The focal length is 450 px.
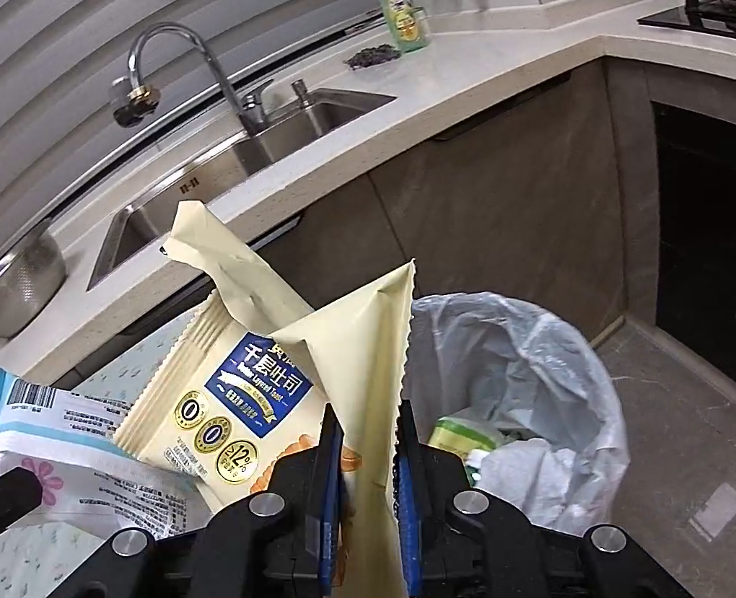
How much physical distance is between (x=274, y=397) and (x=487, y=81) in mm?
598

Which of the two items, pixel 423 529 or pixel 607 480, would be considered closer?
pixel 423 529

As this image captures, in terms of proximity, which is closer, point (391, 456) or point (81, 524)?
point (391, 456)

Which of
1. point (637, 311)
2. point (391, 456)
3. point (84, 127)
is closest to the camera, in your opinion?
point (391, 456)

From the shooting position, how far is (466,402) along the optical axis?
1.428ft

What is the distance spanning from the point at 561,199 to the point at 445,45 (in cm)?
43.3

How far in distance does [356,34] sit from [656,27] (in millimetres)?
760

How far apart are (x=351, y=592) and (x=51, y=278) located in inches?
32.87

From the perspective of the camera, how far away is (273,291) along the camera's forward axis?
158 millimetres

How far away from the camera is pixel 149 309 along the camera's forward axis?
0.541m

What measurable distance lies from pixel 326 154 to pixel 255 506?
55.3 cm

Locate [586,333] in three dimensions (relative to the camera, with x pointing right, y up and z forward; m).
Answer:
(0.542, -0.084, 1.015)

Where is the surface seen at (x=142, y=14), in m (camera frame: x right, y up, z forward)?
(-0.539, 0.685, 0.814)

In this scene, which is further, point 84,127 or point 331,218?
point 84,127

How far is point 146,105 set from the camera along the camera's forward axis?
0.652 meters

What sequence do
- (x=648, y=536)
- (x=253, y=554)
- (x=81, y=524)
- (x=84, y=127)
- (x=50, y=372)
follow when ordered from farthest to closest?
(x=84, y=127) > (x=648, y=536) > (x=50, y=372) > (x=81, y=524) > (x=253, y=554)

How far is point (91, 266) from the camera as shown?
70.0 centimetres

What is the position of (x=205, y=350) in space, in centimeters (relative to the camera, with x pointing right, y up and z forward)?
(-6.4, -2.0, 16.6)

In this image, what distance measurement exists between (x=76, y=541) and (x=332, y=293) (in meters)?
0.481

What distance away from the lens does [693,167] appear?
24.51 inches

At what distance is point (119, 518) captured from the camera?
15.5 centimetres

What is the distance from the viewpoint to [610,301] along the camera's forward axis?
3.268 ft

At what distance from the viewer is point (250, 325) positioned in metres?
0.147
